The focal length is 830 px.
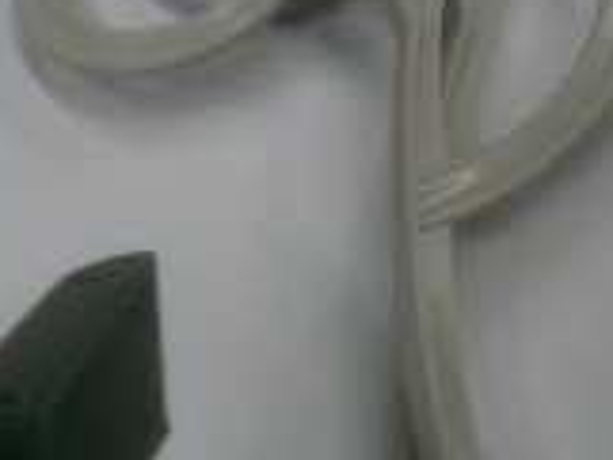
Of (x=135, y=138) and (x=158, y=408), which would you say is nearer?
(x=158, y=408)

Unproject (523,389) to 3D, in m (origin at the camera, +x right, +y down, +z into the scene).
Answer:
(0.040, 0.030, 0.150)

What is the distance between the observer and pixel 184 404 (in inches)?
5.89

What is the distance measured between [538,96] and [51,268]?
0.11 m

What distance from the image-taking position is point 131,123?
0.583 ft

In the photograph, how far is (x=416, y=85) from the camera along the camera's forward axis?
16.5 centimetres

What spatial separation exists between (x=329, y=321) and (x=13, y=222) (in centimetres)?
6.6

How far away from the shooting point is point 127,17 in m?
0.19

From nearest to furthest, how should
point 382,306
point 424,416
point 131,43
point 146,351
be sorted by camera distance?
point 146,351
point 424,416
point 382,306
point 131,43

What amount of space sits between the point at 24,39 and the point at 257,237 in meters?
0.07

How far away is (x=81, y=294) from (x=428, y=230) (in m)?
0.08

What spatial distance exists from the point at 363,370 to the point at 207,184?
0.05 meters

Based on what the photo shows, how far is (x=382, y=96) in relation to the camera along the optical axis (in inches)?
7.13

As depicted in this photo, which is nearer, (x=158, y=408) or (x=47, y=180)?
(x=158, y=408)

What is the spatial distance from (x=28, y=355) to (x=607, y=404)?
0.364ft

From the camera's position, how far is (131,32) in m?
0.18

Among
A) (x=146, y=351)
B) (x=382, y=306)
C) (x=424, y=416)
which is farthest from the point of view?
(x=382, y=306)

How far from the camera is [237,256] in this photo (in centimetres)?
16.4

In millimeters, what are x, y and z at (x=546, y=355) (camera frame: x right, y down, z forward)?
(45, 24, 153)

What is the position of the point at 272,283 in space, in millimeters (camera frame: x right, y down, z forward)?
(-6, 10, 161)

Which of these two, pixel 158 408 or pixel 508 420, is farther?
pixel 508 420

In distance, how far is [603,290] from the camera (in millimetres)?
159

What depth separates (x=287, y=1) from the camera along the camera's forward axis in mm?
186
